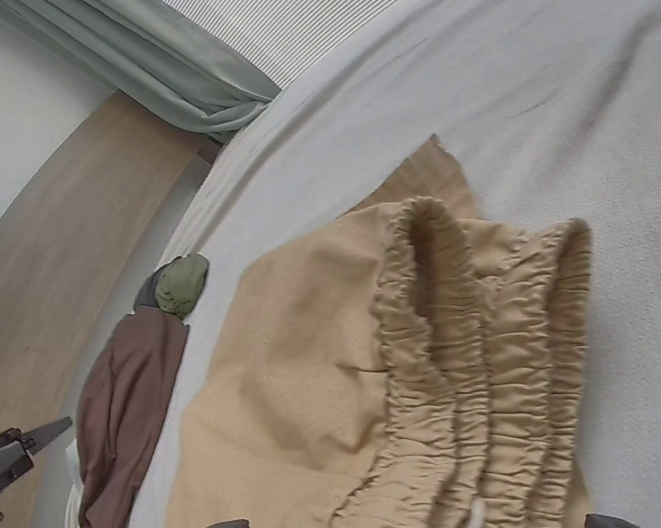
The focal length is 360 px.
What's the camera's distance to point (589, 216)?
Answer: I'd estimate 12.3 cm.
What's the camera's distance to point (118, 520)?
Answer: I'd estimate 33.1 cm.
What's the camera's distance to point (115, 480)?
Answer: I'd estimate 38.3 cm.
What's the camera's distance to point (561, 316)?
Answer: I'd estimate 9.3 cm.
